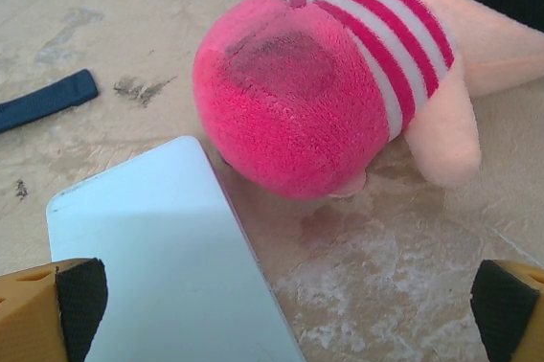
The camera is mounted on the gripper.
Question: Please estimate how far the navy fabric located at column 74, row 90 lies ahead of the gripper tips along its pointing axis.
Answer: Roughly 132 mm.

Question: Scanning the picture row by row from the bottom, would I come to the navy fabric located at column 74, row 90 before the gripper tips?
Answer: No.

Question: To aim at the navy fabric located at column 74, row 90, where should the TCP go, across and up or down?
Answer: Adjust 121 mm left and 3 mm up.

